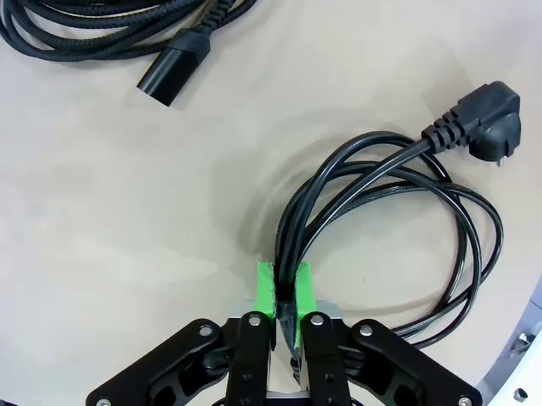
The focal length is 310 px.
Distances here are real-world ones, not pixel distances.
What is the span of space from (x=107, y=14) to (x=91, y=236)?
0.11m

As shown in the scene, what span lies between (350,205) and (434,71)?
0.09m

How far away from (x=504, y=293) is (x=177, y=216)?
10.34 inches

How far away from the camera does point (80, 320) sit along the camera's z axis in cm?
15.7

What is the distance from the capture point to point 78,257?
0.469ft

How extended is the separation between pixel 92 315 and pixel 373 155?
18.6 cm

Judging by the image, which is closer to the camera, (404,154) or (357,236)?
(404,154)

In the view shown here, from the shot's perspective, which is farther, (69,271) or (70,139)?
(69,271)

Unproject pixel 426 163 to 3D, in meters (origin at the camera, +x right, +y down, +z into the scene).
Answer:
(0.083, -0.024, 0.151)

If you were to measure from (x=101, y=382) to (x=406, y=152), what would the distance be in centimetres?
25.5

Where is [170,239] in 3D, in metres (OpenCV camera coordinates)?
(-0.052, 0.016, 0.147)

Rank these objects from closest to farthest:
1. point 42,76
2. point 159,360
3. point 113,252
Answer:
point 159,360, point 42,76, point 113,252

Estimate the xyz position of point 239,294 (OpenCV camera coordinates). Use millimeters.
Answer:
(-19, 48, 163)

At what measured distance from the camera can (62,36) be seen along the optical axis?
0.10 metres

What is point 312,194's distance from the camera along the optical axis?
0.433 feet

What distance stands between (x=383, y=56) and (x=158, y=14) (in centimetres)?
10.4

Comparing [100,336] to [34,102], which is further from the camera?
[100,336]

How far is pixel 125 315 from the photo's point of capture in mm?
159

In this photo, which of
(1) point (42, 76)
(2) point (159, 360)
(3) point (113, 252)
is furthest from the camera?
(3) point (113, 252)

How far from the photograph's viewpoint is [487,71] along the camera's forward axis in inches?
5.30

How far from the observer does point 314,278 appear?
165 millimetres

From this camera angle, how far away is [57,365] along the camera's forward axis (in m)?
0.17

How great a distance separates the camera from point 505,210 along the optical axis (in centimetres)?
17.0
